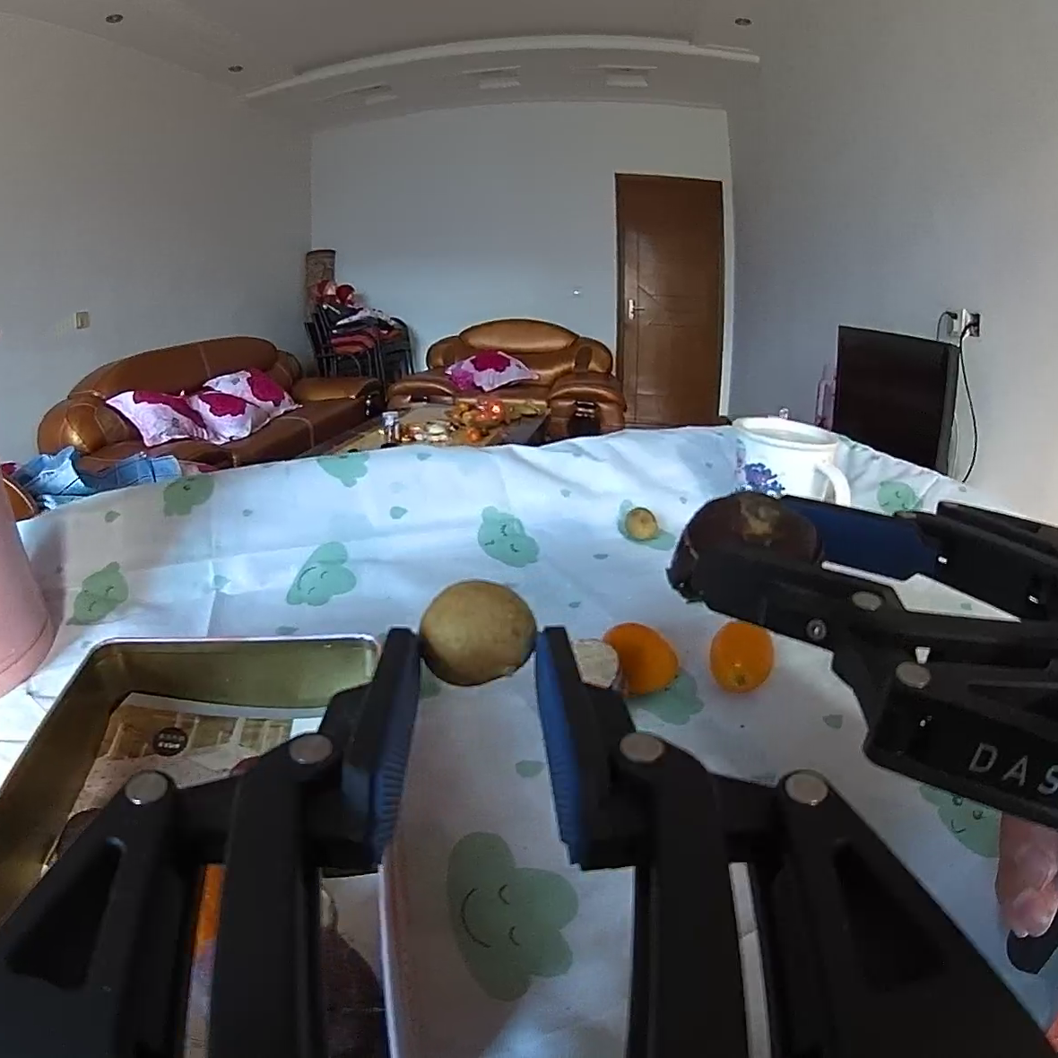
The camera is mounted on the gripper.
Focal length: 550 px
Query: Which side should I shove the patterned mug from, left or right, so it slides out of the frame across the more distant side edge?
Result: right
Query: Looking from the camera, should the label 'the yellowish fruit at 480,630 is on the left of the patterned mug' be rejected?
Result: no
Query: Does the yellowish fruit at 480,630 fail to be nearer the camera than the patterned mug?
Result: no
